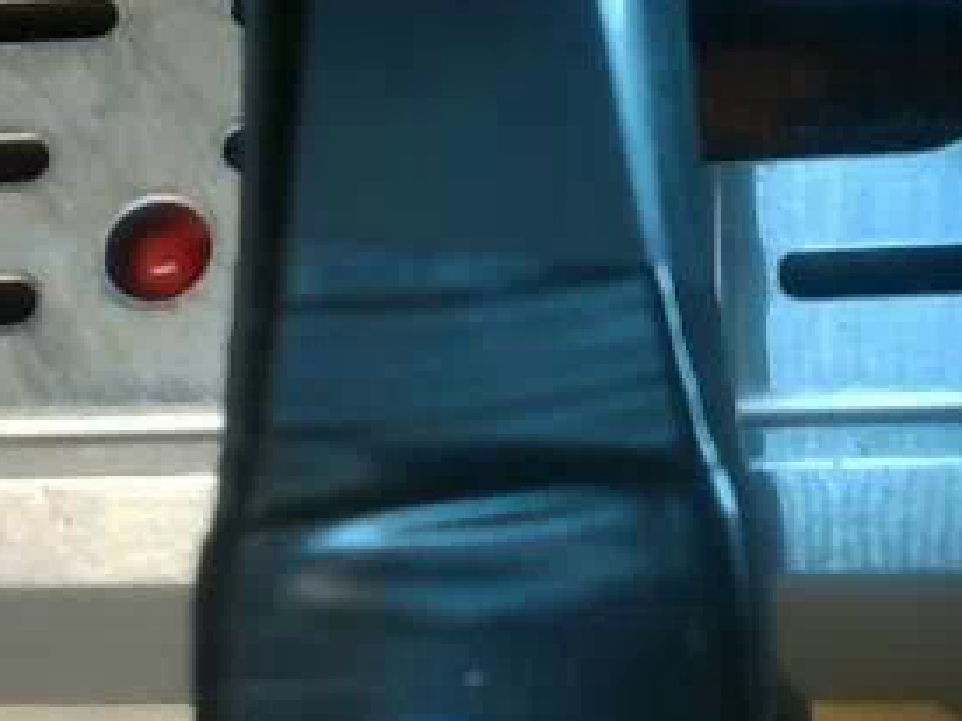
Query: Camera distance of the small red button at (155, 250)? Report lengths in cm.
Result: 21.2 centimeters
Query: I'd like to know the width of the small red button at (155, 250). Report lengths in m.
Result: 0.011 meters
